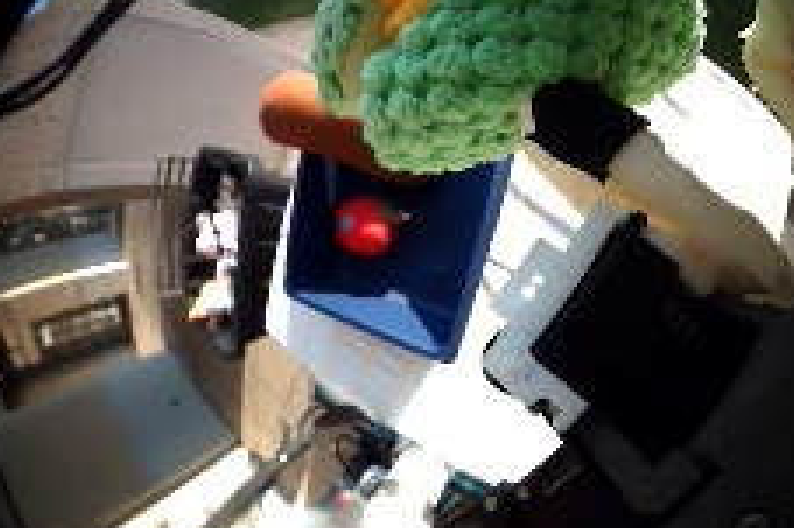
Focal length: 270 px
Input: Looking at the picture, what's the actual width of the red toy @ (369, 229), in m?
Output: 0.072
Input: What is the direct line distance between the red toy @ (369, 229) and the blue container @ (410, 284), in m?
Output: 0.103
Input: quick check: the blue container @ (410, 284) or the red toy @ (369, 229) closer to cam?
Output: red toy
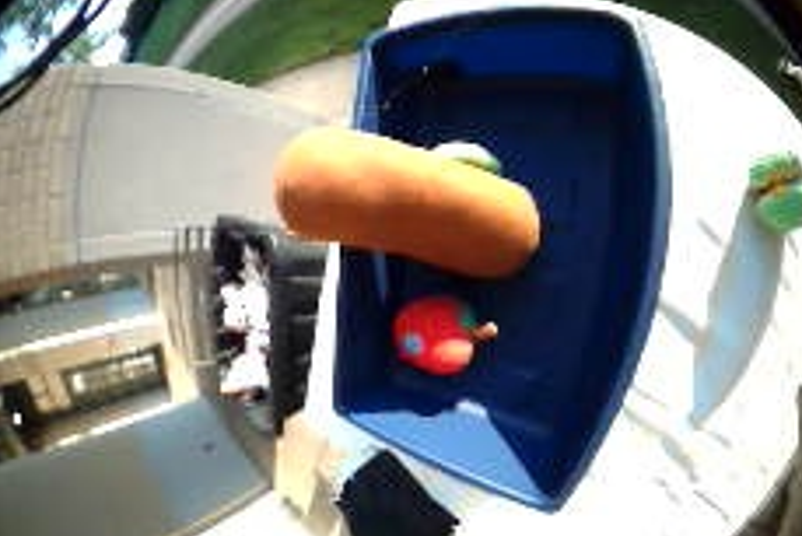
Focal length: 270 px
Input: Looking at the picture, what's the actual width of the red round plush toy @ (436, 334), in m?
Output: 0.079
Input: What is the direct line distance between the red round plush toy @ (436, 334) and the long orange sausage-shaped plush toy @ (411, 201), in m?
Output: 0.116
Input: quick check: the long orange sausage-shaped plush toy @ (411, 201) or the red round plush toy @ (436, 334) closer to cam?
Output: long orange sausage-shaped plush toy
